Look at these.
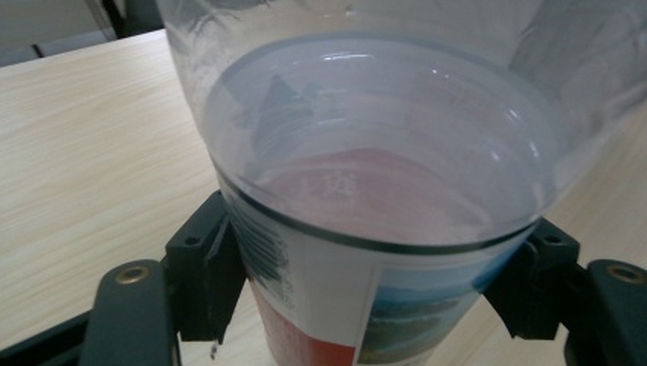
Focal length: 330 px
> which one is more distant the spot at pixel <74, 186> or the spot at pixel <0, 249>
the spot at pixel <74, 186>
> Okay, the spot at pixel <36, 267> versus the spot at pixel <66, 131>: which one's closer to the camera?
the spot at pixel <36, 267>
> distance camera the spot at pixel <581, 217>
217 mm
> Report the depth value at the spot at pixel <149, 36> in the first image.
355 mm
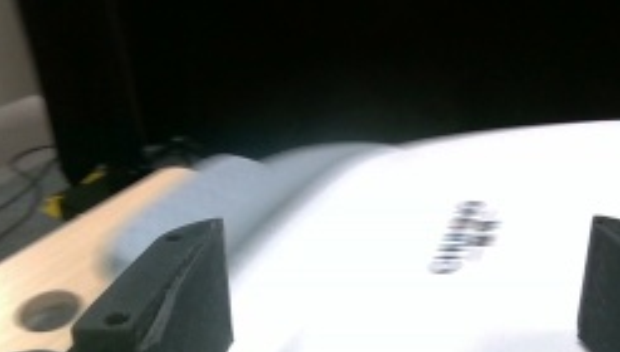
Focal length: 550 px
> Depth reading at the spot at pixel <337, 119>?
1260 mm
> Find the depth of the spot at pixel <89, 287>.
502 mm
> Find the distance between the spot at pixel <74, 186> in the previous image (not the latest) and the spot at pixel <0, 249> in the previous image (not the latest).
50 mm
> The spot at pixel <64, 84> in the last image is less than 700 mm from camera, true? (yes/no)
no
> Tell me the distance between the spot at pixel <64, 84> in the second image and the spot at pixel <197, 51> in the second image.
341 mm
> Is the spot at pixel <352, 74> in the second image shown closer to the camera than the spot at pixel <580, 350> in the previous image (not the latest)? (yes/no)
no
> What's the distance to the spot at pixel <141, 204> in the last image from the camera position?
617 mm
